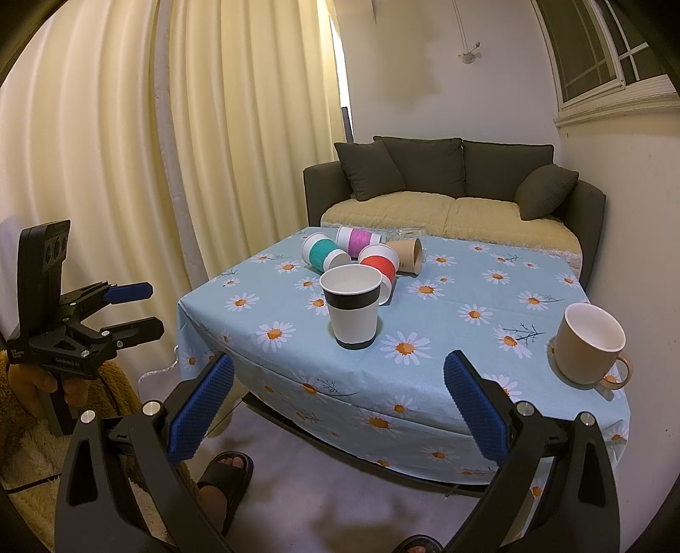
Question: I'd like to know the width of the cup at [350, 286].
Answer: About 5.8 centimeters

Question: Work out how long the cup at [350, 286] is.
Answer: About 10.7 centimeters

Question: Estimate, in the real 3D scene, the distance from the light blue daisy cloth at [381, 404] to the cup at [350, 286].
Answer: About 14.3 centimeters

Question: Depth of the cup at [350, 286] from the viewer?
Answer: About 29.4 centimeters

